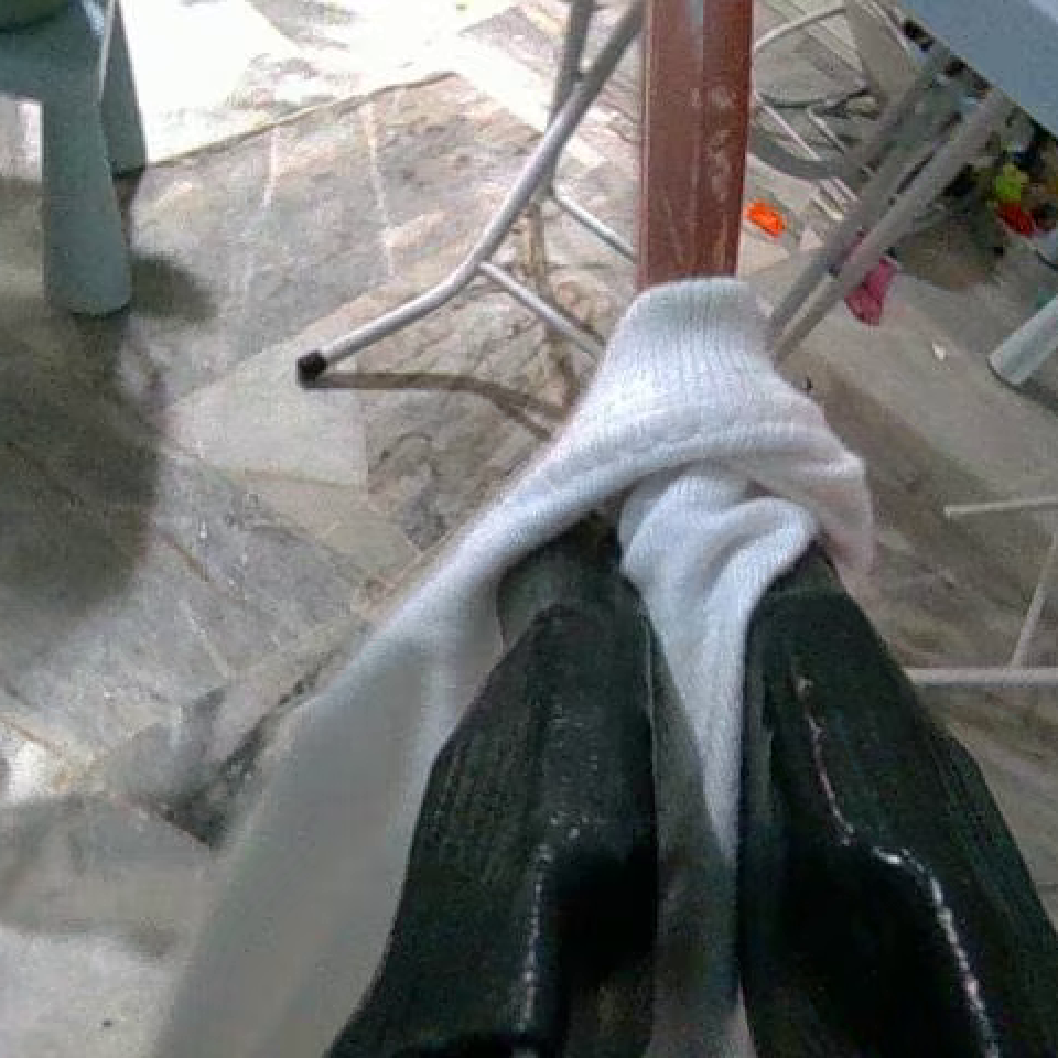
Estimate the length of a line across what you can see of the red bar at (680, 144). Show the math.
True size ≈ 1.3 cm
Endpoints: (641, 143), (746, 147)
Size in the image = √((746 − 641)² + (147 − 143)²) = 105 px
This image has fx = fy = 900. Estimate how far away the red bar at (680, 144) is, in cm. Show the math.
Distance from the camera = focal length × true size ÷ size in the image = 900 × 1.3 ÷ 105 = 11.1 cm
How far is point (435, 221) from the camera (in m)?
1.276
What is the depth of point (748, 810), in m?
0.066
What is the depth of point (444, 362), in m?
1.147
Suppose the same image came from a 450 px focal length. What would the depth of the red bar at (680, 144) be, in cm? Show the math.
Distance from the camera = focal length × true size ÷ size in the image = 450 × 1.3 ÷ 105 = 5.6 cm
